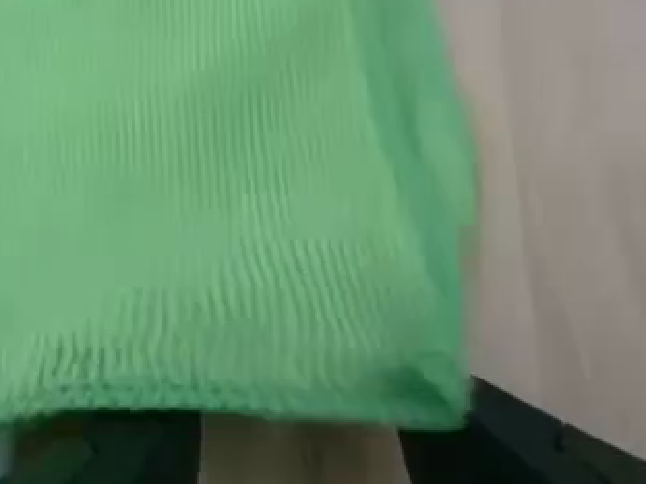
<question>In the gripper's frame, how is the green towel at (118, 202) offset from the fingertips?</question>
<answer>3.5 cm left, then 2.5 cm up, then 2.4 cm forward</answer>
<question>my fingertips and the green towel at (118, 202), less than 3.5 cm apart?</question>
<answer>no</answer>
